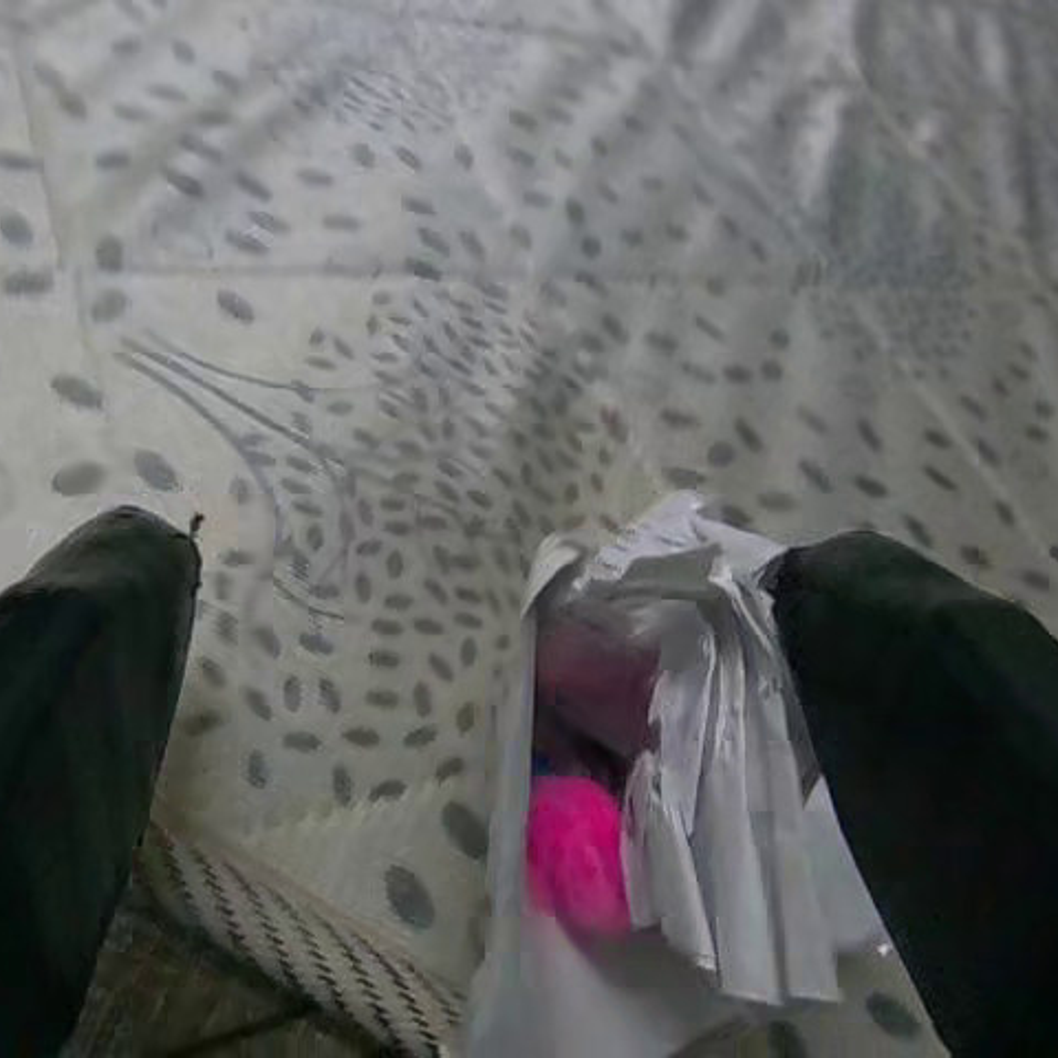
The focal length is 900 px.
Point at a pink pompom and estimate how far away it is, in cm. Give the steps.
Position in the image: (574, 816)
Opposite edges: (528, 861), (618, 852)
Apparent span = sqrt((618 - 528)^2 + (861 - 852)^2) = 90 px
Real span ≈ 1.1 cm
Depth = focal length * real span / apparent span = 900 * 1.1 / 90 = 11.0 cm
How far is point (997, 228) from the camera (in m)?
0.297
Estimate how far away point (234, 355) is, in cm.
15.7
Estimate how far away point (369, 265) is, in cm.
18.1
